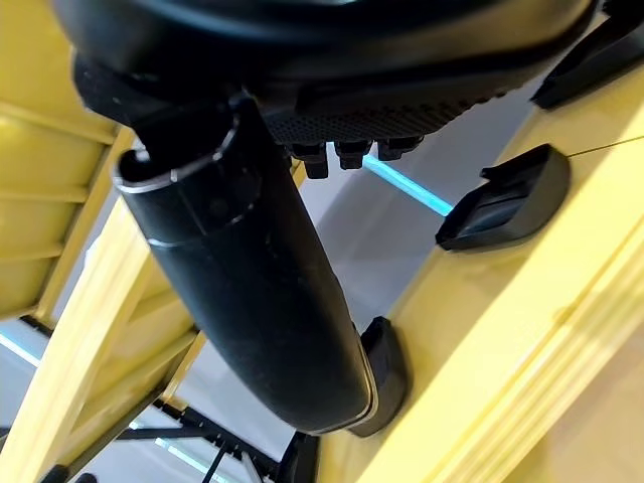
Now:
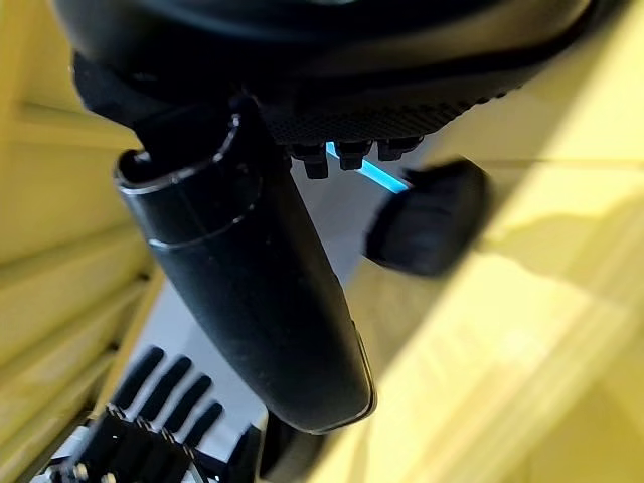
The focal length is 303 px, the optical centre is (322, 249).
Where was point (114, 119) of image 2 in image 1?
on the gripper
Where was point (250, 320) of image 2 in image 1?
on the gripper
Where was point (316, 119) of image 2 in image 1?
on the gripper
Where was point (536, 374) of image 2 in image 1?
[621, 274]
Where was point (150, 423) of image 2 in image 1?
hidden
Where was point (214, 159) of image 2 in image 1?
on the gripper
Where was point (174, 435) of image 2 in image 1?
hidden
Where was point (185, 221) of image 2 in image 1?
on the gripper
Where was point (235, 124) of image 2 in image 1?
on the gripper
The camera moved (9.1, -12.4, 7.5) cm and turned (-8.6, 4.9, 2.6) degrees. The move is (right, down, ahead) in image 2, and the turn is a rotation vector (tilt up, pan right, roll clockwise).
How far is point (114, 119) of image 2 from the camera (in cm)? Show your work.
In image 1: it moves with the camera, so can't triangulate
Depth ≈ 5.3 cm
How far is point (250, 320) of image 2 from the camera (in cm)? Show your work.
In image 1: it moves with the camera, so can't triangulate
Depth ≈ 7.0 cm
